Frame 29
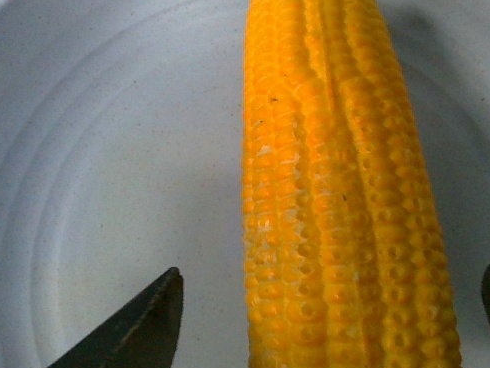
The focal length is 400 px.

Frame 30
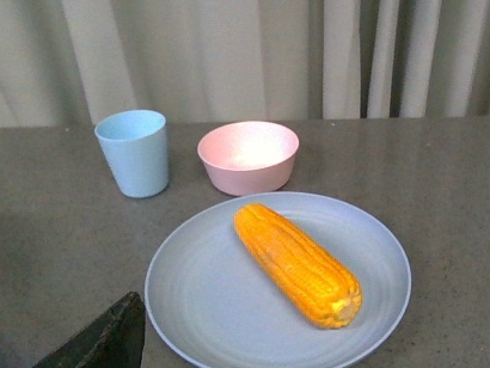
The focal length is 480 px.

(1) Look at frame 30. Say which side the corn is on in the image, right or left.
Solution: right
